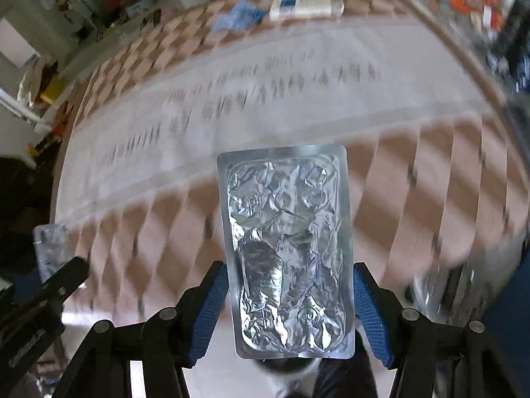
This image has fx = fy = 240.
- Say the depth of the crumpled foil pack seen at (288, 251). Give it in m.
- The crumpled foil pack seen at (288, 251) sits about 0.119 m away.
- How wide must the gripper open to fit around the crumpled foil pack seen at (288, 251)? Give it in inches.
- Just about 2.6 in.
